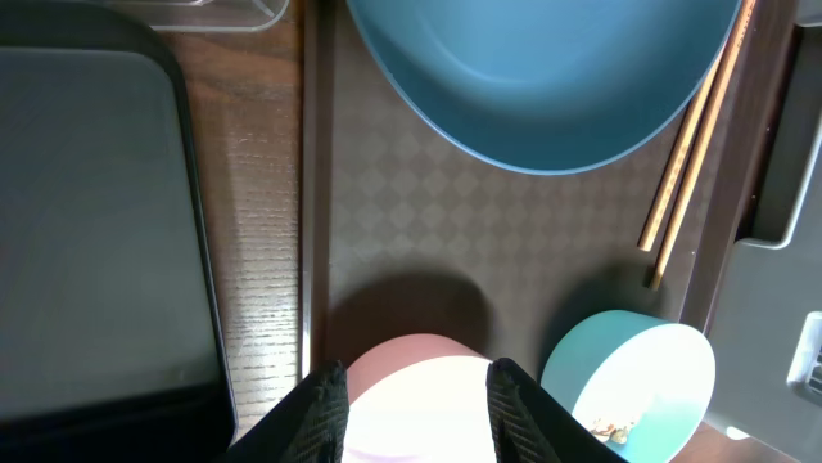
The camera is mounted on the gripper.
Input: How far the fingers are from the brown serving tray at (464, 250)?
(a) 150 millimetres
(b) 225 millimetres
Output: (a) 150 millimetres
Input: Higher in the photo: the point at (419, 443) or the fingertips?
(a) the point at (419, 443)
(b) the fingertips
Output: (b) the fingertips
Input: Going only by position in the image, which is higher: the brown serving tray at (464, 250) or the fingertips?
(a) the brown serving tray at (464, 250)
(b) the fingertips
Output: (a) the brown serving tray at (464, 250)
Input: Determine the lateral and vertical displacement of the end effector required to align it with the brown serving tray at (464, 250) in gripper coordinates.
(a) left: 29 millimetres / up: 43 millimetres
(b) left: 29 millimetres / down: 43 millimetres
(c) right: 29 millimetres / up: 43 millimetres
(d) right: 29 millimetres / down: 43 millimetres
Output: (d) right: 29 millimetres / down: 43 millimetres
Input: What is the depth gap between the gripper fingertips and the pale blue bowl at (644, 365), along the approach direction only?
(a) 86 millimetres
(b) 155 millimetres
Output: (b) 155 millimetres
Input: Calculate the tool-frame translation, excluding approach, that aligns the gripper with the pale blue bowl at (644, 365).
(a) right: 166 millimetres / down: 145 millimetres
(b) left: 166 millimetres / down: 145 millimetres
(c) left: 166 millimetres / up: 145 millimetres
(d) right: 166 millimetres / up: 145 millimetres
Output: (a) right: 166 millimetres / down: 145 millimetres
